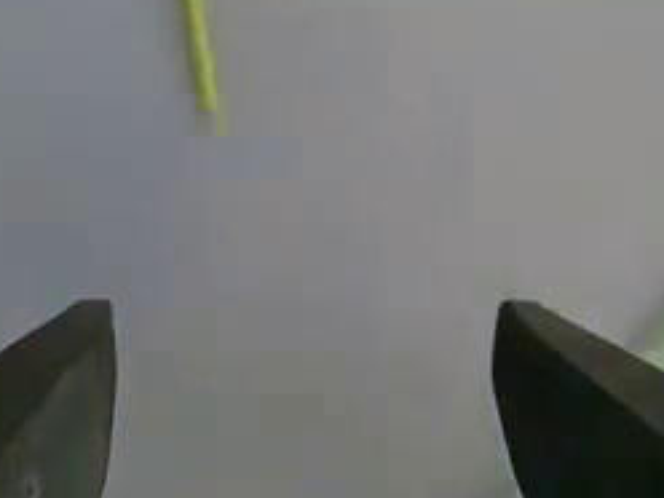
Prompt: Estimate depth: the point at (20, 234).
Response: 20.5 centimeters or so.

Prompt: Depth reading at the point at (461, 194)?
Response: Looks like 21.5 centimeters.

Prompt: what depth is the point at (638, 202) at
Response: 22.0 centimeters from the camera.

